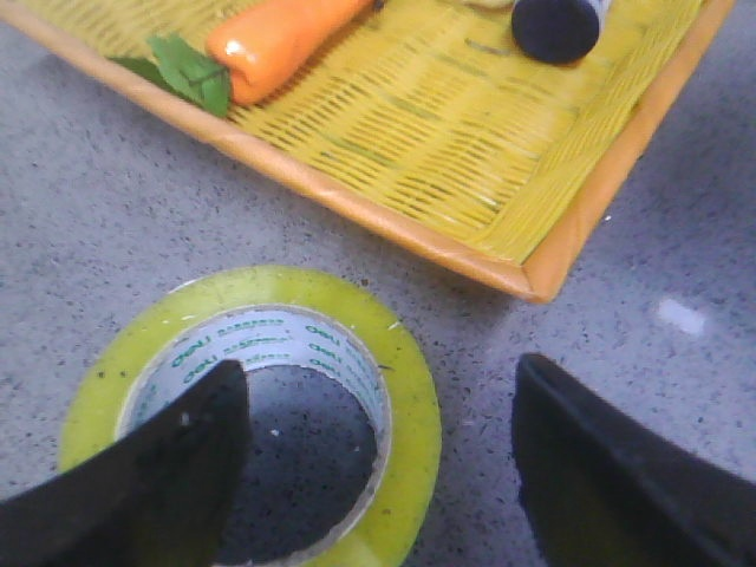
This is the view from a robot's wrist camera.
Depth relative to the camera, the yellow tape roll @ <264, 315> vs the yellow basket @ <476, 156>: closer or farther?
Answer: Closer
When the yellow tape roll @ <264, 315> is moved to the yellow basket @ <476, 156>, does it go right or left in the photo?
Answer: Right
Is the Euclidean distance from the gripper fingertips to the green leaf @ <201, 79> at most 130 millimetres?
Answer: No
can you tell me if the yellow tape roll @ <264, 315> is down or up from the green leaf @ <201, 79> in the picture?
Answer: Down
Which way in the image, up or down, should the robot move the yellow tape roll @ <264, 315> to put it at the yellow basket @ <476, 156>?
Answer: Up
